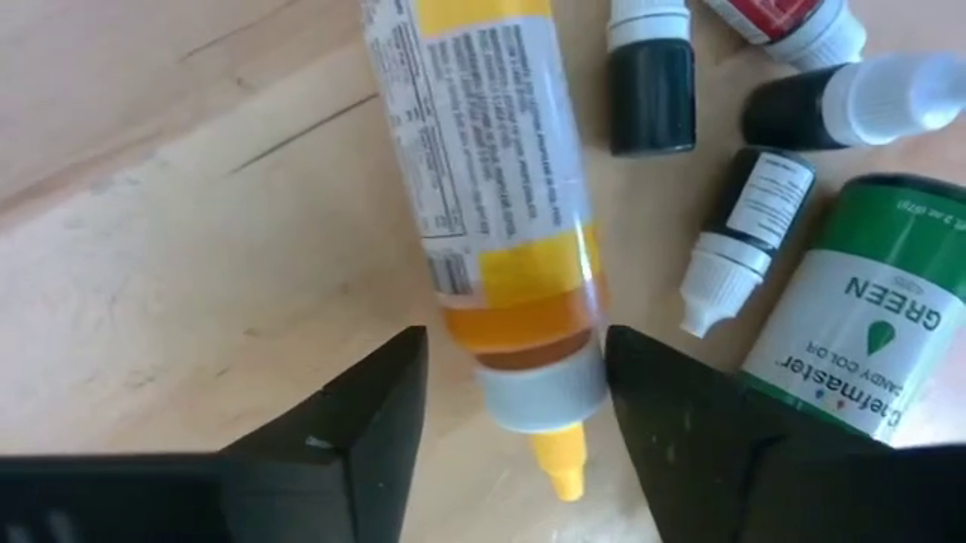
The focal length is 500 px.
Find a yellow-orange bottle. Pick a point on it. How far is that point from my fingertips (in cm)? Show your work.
Where the fingertips would meet: at (529, 354), depth ~ 10.9 cm
Yellow-orange bottle: at (468, 62), depth ~ 7.9 cm
Ahead = object depth - fingertip depth = 7.9 - 10.9 = -3.0 cm
Right of the fingertips ~ -1.3 cm
Down from the fingertips ~ -5.2 cm
Straight-line distance = sqrt(ahead**2 + right**2 + down**2) = sqrt((-3.0)**2 + (-1.3)**2 + (-5.2)**2) = 6.1 cm
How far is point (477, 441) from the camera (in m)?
0.126
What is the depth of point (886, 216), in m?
0.114
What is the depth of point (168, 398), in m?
0.108
